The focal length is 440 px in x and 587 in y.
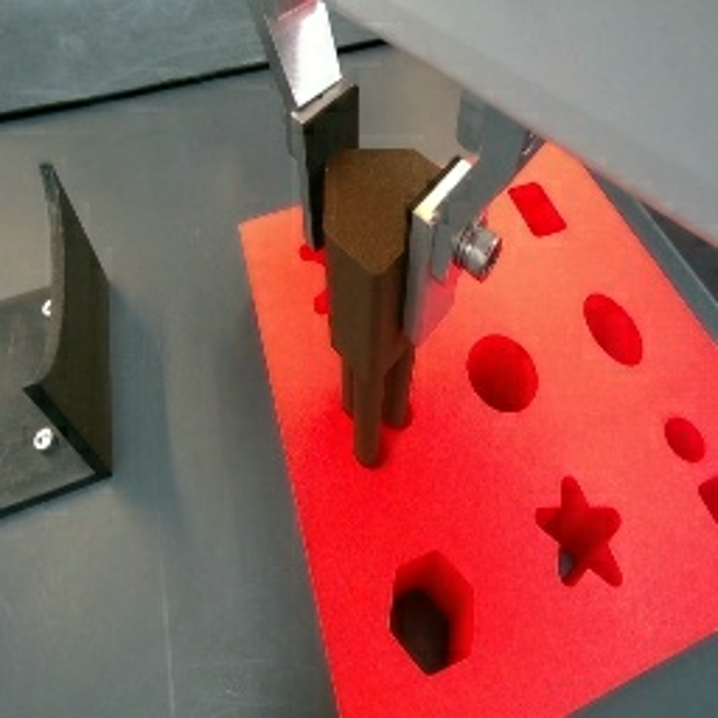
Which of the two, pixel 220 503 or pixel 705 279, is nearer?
pixel 220 503

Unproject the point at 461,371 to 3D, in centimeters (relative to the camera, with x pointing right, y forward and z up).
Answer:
(5.5, 22.0, -0.5)

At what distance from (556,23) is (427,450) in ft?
0.506

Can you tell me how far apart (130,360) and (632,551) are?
0.284 metres

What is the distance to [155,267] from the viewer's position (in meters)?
0.314

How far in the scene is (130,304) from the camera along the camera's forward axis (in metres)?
0.300

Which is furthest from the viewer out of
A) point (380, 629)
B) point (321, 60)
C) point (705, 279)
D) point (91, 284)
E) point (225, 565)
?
point (705, 279)

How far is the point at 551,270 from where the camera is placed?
25.0cm

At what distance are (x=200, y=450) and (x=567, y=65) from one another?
0.235m

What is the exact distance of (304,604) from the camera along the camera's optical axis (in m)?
0.218

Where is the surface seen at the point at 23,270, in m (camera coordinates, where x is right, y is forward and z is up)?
(-0.236, 0.312, 0.048)

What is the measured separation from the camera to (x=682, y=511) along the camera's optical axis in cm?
19.0

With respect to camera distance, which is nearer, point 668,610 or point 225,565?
point 668,610

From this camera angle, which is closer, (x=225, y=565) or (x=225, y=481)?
(x=225, y=565)

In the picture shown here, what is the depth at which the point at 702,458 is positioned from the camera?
0.661 feet

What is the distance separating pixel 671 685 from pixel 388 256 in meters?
0.215

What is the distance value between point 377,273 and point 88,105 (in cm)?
41.0

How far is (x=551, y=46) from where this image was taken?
6.4cm

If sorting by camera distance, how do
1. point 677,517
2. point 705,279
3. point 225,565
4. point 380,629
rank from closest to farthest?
point 380,629 < point 677,517 < point 225,565 < point 705,279

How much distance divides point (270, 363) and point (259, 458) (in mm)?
53

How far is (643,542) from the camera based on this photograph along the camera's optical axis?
0.184 metres

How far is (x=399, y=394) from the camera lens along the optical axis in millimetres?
188

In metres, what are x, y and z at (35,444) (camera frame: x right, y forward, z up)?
(-0.179, 0.245, -0.036)
